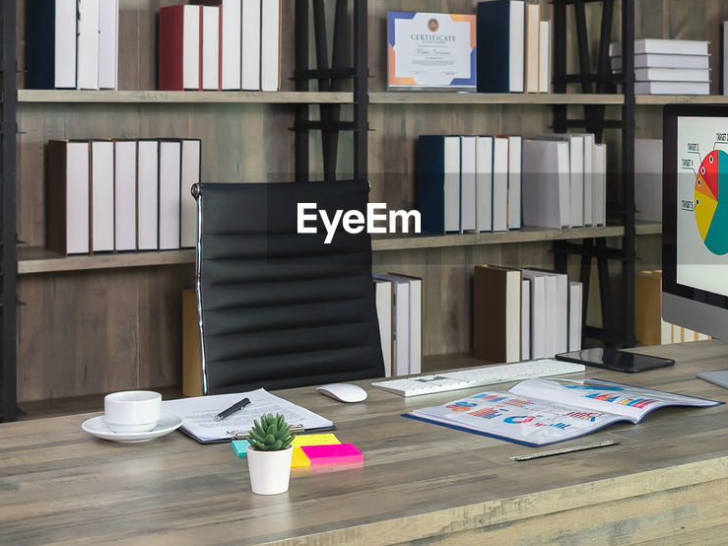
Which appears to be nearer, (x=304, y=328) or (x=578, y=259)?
(x=304, y=328)

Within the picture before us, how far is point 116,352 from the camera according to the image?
3485 millimetres

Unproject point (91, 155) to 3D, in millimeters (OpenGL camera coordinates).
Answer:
(-696, 303, -3111)

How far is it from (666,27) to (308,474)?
10.2ft

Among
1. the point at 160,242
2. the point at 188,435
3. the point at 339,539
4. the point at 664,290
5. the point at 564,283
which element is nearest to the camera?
the point at 339,539

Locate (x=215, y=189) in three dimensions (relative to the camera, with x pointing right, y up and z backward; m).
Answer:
(-0.33, 0.19, -2.70)

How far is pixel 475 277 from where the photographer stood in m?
3.96

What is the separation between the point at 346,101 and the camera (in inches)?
134

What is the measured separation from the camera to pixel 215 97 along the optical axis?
323cm

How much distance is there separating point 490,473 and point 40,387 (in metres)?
2.02

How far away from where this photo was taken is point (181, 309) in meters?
3.50

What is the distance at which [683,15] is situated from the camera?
4343 mm

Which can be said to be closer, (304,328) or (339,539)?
(339,539)

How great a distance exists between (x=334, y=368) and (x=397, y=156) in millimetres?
1184

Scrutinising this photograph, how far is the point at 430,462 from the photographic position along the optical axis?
67.8 inches

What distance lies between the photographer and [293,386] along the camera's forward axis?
280 centimetres

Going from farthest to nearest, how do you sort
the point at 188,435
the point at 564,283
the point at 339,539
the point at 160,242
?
1. the point at 564,283
2. the point at 160,242
3. the point at 188,435
4. the point at 339,539

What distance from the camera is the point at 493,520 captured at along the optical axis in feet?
5.05

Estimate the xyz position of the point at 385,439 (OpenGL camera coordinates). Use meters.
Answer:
(0.03, -0.26, -1.87)

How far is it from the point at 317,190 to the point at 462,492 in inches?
55.1

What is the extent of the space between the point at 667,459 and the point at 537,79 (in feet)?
7.45

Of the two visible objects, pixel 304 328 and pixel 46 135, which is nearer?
pixel 304 328

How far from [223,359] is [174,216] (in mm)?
699
